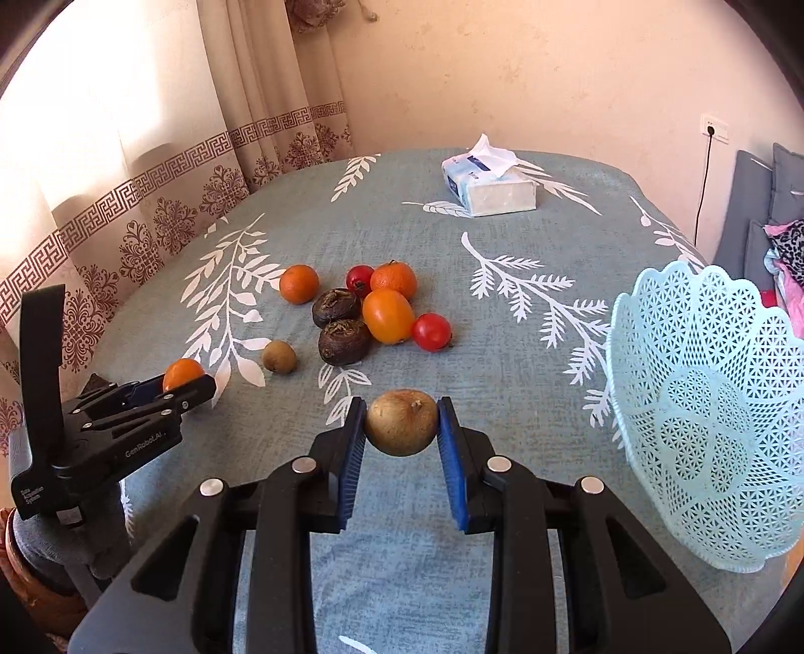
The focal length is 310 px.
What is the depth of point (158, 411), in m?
0.137
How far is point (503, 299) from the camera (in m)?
0.244
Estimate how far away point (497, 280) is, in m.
0.261
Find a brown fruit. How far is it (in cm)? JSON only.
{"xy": [400, 422], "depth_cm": 10.3}
